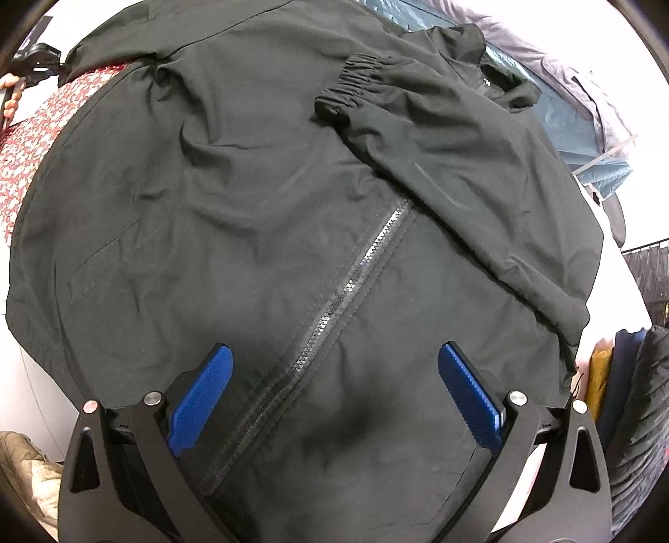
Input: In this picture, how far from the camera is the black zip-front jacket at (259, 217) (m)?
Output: About 0.197m
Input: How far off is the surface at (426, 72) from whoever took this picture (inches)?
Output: About 7.5in
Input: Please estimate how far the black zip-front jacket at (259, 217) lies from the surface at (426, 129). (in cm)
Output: About 17.6cm
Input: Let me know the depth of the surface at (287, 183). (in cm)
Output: About 19.9cm
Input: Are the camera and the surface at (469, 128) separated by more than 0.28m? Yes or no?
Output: No
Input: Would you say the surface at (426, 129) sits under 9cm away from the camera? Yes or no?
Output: No
